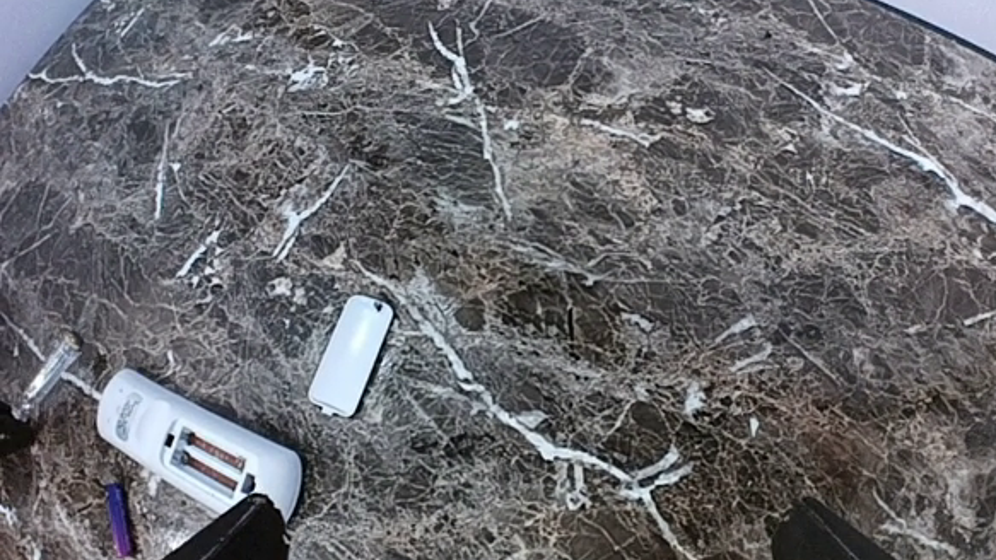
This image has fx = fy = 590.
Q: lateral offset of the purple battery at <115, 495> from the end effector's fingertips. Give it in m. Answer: Left 0.232 m.
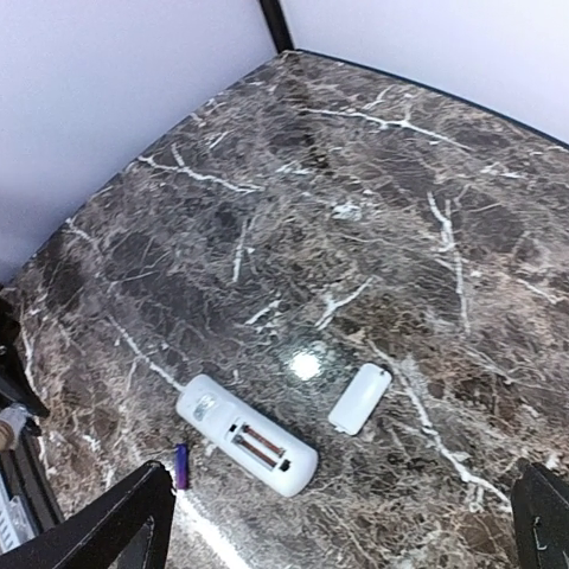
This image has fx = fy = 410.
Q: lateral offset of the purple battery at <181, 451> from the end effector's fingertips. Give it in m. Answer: Left 0.147 m.
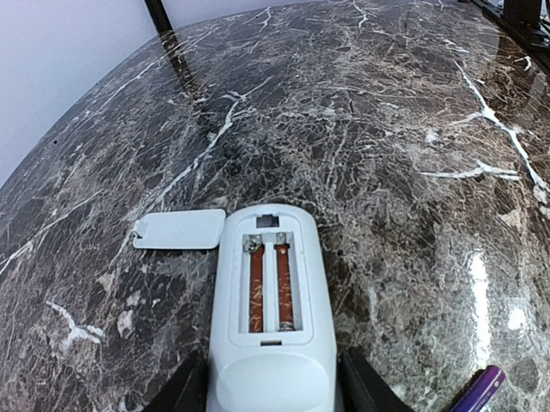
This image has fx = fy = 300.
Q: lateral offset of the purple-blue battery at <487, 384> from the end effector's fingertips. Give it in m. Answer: Right 0.083 m.
